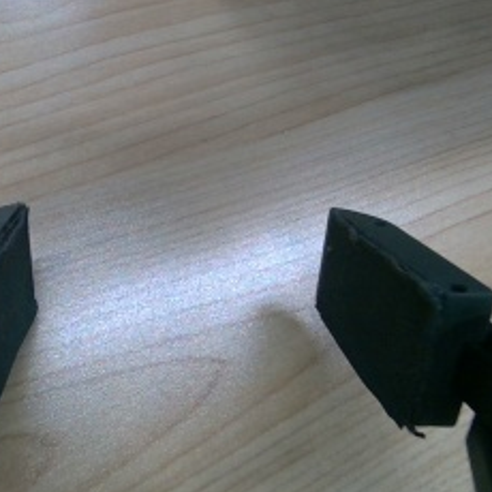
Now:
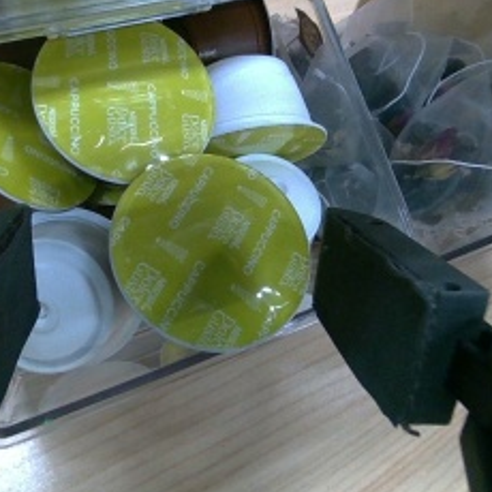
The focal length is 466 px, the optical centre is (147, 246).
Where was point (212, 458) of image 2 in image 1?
[427, 63]
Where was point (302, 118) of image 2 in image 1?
out of view
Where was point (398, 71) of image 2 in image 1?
out of view
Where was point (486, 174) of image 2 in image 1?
out of view
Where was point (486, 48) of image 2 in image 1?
out of view
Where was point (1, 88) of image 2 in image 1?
out of view
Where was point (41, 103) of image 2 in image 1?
out of view
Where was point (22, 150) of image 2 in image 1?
out of view
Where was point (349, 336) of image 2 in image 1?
on the gripper
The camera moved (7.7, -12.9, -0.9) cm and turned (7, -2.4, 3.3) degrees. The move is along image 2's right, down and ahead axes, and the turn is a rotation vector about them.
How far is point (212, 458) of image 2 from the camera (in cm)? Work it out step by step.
In image 1: (427, 63)
Lens distortion: small
Without the rotation = (427, 63) rotated by (-7, 2.4, -3.3) degrees = (432, 106)
Disparity in y = 106 - 458 = -352 px
Pixels from centre = 106 - 246 = -140 px
Depth = (focal length * move down - pixels from centre * move ahead) / disparity = (466 * (-12.9) - (-140) * (-0.9)) / (-352) = (-6011.4 - 126) / (-352) = -6137.4 / (-352) = 17.4 cm
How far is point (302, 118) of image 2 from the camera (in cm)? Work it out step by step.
In image 1: out of view, so can't triangulate
Depth ~ 14.1 cm
